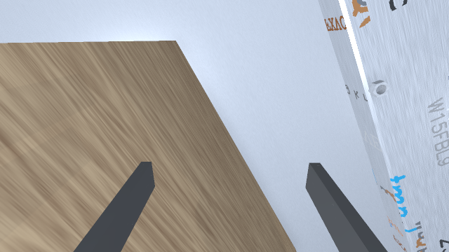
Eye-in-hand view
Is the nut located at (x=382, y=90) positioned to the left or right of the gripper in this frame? Right.
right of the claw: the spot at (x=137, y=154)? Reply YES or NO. NO.
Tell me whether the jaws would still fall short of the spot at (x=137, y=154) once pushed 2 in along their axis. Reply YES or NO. YES.
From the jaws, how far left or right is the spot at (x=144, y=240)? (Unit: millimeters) Left 72 mm.
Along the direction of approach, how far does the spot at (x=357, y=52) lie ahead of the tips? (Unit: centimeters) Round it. 2 cm.
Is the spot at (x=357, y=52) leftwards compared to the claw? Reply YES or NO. NO.
